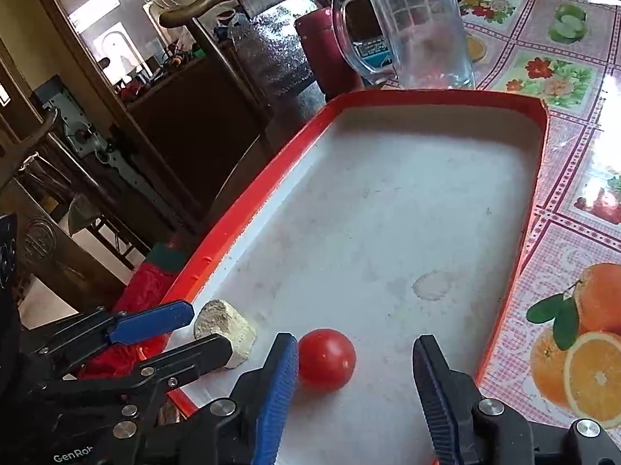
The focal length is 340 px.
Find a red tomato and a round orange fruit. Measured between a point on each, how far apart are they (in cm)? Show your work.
Red tomato: pixel (325, 352), depth ≈ 15.4 cm
Round orange fruit: pixel (547, 359), depth ≈ 14.0 cm
Offset in the image plane ≈ 10.7 cm
Depth offset = 15.4 − 14.0 = 1.4 cm
Distance = √(offset in the image plane² + depth offset²) = √(10.7² + 1.4²) = 10.8 cm
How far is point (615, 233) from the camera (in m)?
0.163
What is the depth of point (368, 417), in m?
0.154
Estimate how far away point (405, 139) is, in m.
0.278
